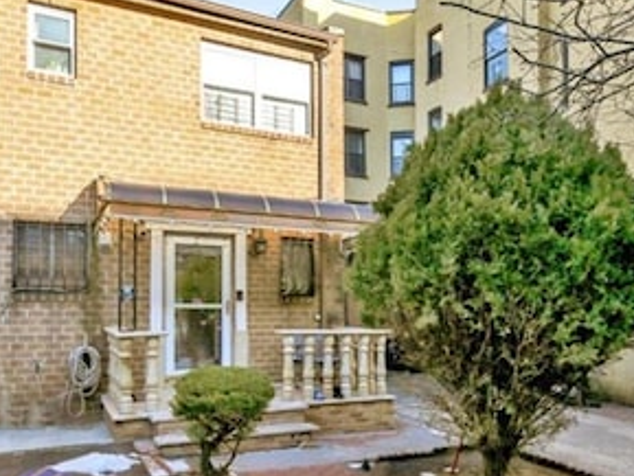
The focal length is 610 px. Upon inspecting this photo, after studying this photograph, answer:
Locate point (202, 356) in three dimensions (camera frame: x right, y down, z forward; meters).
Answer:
(-1.83, 1.94, 9.78)

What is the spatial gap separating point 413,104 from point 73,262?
15.9 meters

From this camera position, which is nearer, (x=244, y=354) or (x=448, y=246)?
(x=448, y=246)

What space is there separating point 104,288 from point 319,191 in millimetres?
4169

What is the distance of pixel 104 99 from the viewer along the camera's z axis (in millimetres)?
9858

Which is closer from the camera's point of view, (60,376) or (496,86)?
(496,86)

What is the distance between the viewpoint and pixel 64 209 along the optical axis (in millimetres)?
9321

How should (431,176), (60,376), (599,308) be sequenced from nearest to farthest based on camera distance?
(599,308)
(431,176)
(60,376)

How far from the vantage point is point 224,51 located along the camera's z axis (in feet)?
35.9

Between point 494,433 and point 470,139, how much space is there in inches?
110

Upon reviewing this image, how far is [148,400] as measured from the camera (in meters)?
7.86

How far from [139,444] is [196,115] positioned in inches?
218

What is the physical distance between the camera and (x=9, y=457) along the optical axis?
22.3 ft

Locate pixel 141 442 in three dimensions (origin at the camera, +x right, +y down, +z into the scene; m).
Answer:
(-2.15, 2.53, 7.38)

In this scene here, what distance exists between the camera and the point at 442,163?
5.98m

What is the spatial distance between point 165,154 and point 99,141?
998mm

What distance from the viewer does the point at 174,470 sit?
620cm

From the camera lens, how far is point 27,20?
9.49m

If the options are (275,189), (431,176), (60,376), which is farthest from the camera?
(275,189)

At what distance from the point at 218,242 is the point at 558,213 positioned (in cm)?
609

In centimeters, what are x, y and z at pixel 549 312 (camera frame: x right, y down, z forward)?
(198, 64, 504)

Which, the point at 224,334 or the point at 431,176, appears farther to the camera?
the point at 224,334

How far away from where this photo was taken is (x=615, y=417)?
404 inches
